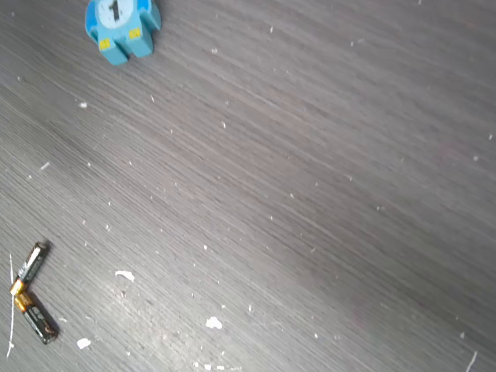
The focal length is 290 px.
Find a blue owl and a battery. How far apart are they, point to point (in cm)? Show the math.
Blue owl: pixel (123, 18), depth ≈ 21.4 cm
Battery: pixel (35, 319), depth ≈ 22.8 cm
Difference across the image ≈ 22.2 cm
Depth difference = 22.8 - 21.4 = 1.4 cm
Straight-line distance = sqrt(difference across the image^2 + depth difference^2) = sqrt(22.2^2 + 1.4^2) = 22.2 cm
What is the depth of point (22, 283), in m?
0.234
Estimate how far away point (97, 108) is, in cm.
23.6
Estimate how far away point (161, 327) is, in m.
0.213
